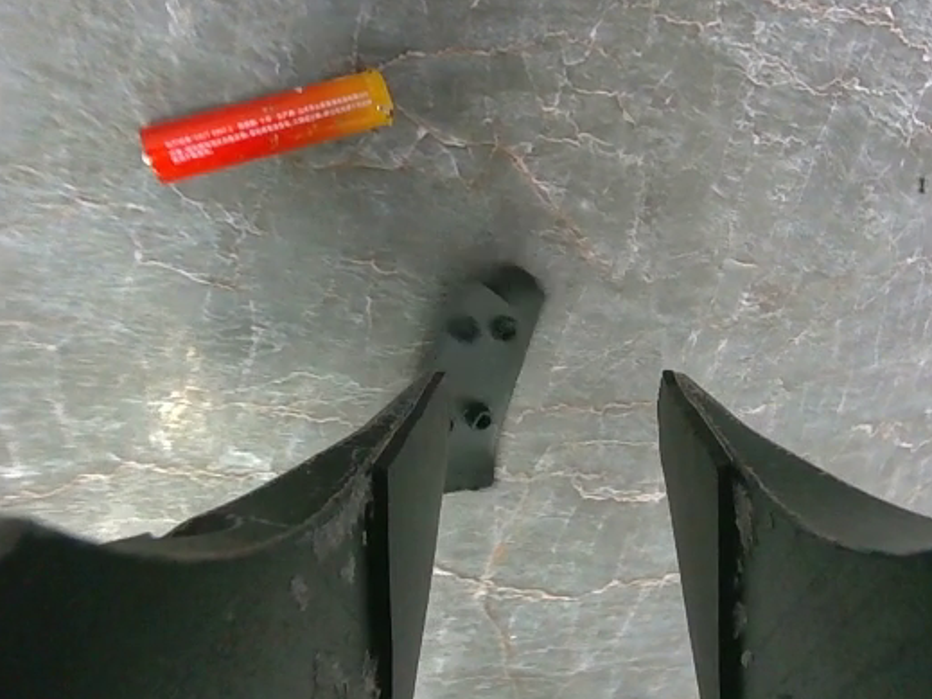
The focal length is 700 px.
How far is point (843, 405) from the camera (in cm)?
25.2
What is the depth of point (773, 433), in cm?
24.0
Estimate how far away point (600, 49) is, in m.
0.155
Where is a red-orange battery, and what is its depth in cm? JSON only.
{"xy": [219, 139], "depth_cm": 12.1}
